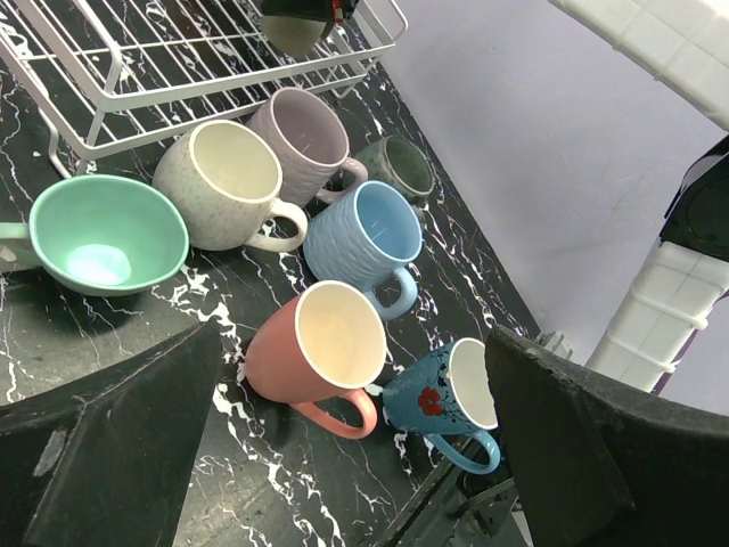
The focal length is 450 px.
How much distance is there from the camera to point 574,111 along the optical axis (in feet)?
2.052

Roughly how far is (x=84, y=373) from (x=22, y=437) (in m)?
0.279

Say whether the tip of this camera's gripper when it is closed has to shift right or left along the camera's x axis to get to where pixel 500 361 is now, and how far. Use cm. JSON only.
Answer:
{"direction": "right", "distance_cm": 4.4}

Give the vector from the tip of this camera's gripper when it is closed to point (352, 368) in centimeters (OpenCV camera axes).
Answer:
(-0.1, 5.2, 19.7)

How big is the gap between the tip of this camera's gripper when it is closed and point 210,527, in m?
0.247

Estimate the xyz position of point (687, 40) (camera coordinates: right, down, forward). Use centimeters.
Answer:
(22.3, -15.9, 29.8)

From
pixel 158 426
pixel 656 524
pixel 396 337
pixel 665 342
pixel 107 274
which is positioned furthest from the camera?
pixel 396 337

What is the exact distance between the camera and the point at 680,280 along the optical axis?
1.134 feet

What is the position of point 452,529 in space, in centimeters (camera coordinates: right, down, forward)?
(9.7, 25.6, 44.8)

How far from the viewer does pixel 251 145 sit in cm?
37.5

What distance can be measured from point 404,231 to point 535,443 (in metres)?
0.376

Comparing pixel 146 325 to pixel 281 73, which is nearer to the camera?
pixel 146 325

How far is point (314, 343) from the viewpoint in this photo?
37.8 centimetres

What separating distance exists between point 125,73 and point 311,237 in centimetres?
23.5

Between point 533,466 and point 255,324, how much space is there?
12.68 inches

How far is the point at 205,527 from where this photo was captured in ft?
1.014

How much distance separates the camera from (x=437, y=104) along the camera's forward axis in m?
0.738

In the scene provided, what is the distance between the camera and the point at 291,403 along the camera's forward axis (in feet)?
1.200

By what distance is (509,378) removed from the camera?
12.3 centimetres

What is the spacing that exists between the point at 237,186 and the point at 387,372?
24.4 centimetres

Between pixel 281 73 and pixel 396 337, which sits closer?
pixel 281 73

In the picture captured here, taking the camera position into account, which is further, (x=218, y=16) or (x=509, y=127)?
(x=509, y=127)

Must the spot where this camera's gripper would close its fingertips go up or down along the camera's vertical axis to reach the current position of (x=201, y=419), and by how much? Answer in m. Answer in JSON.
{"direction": "down", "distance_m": 0.023}

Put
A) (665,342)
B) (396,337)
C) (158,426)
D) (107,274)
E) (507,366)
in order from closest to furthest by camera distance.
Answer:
(158,426) < (507,366) < (107,274) < (665,342) < (396,337)

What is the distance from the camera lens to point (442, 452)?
43.5cm

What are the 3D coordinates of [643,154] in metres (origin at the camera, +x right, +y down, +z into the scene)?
(0.384, -0.164, 0.593)

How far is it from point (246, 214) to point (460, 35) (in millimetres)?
533
